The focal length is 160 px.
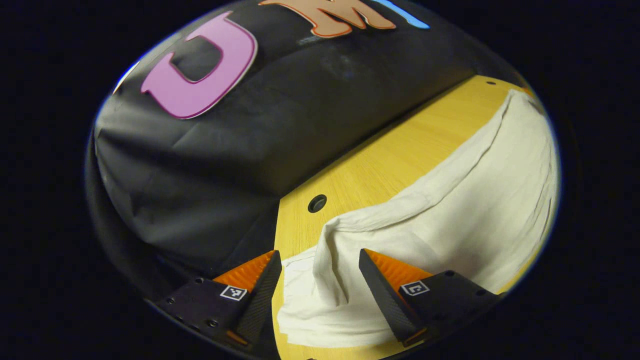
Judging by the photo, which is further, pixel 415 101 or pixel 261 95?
pixel 415 101

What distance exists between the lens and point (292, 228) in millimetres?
337

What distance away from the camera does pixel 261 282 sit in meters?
0.083

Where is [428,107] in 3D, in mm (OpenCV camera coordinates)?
(329, -259, 349)

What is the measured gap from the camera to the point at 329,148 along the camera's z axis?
39.4 cm

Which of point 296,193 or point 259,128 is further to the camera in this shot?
point 296,193

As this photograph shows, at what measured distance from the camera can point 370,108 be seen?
1.118 ft

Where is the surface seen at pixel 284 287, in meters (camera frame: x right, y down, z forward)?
(-0.055, 0.188, 0.201)

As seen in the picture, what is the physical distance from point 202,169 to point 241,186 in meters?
0.117

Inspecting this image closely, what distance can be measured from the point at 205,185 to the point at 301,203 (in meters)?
0.262

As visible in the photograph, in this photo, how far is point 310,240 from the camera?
0.901 feet

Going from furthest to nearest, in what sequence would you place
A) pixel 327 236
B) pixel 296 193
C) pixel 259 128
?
pixel 296 193, pixel 259 128, pixel 327 236

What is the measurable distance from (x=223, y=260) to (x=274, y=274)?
18.06 inches

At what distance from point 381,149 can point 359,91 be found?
0.545 ft

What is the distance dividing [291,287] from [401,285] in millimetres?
190

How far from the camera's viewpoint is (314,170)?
429 millimetres

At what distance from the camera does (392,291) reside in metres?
0.068

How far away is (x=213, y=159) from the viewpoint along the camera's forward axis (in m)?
0.314

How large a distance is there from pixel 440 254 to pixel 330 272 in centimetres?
13.5

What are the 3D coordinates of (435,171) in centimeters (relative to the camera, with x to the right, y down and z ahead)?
(17.4, -2.0, 19.3)

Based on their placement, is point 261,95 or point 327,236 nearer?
point 327,236

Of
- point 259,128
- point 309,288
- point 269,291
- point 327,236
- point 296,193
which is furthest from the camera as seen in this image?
point 296,193

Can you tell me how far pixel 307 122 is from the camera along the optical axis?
1.093ft
